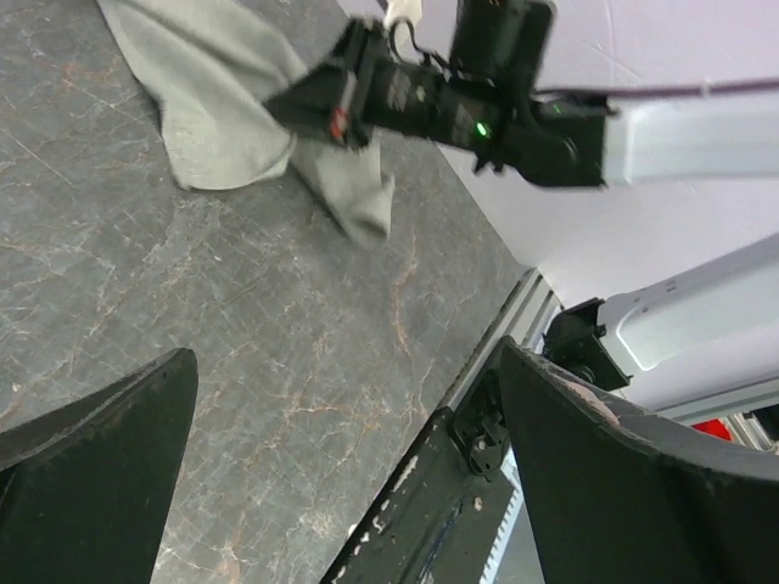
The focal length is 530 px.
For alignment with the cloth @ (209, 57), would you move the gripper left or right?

With respect to the fingers, the cloth @ (209, 57) is located on the left.

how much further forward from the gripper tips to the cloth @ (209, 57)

The gripper's remaining advance to be level with the cloth @ (209, 57) is 36.4cm.

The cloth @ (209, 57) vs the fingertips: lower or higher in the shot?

In the shot, the cloth @ (209, 57) appears higher than the fingertips.

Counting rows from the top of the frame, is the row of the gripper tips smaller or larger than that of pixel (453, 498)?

The row number is smaller for the gripper tips.

